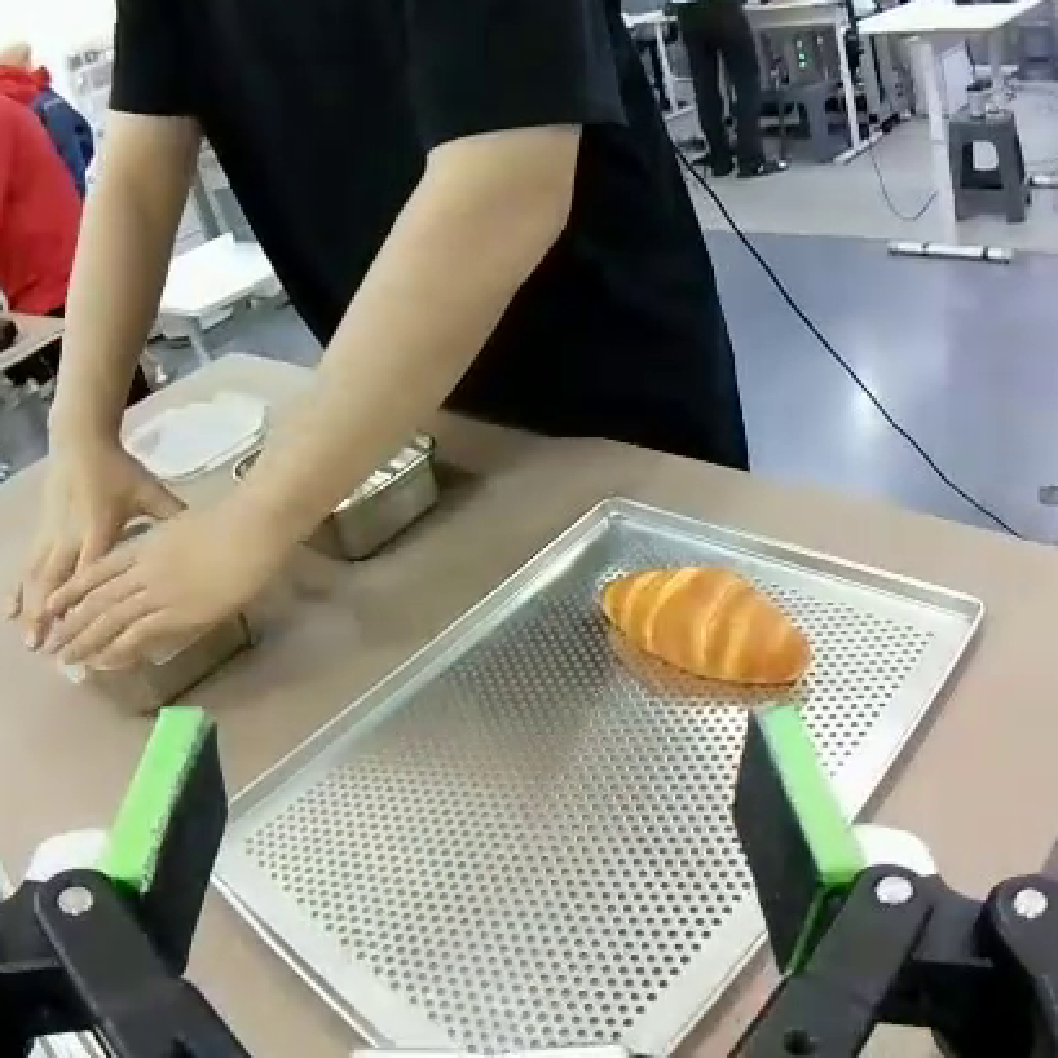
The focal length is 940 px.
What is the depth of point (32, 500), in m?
1.063
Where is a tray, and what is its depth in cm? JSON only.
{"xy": [492, 862], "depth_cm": 46.2}
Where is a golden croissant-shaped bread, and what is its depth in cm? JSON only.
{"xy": [699, 619], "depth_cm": 52.3}
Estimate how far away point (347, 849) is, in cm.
49.3
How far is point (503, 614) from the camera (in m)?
0.644
